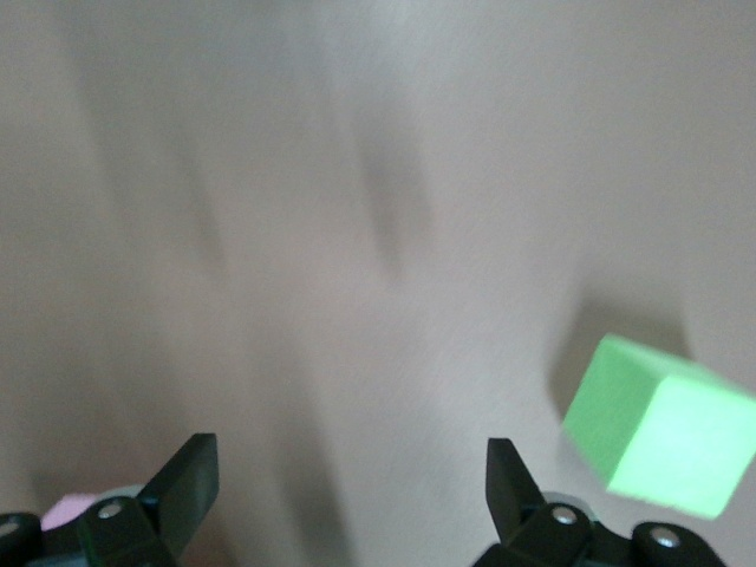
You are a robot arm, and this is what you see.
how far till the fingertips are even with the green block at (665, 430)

About 1.7 inches.

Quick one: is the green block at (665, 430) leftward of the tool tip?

No.

